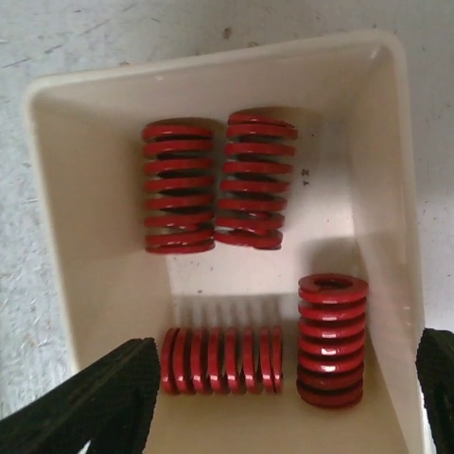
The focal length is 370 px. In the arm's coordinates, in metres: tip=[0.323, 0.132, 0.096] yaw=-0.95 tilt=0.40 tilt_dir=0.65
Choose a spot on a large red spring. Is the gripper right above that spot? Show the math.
Large red spring: at (332, 307)
Spot straight below the gripper: (285, 282)
Error right in the picture ≈ 0.019 m
Error up in the picture ≈ -0.004 m
Picture right, in the arm's axes = (cos(yaw), sin(yaw)) = (cos(-0.95), sin(-0.95)) = (0.582, -0.813)
Picture up, in the arm's axes = (-sin(yaw), cos(yaw)) = (0.813, 0.582)
Move = error right × picture right + error up × picture up = 0.019 × (0.582, -0.813) + (-0.004) × (0.813, 0.582) = (0.008, -0.018) m
Goal = tip + move = (0.323, 0.132) + (0.008, -0.018) = (0.331, 0.114) m
Length of the move = √(0.008² + (-0.018)²) = 0.01970 m
Lined up (within 0.02 m)? 0.01970 < 0.02, so yes
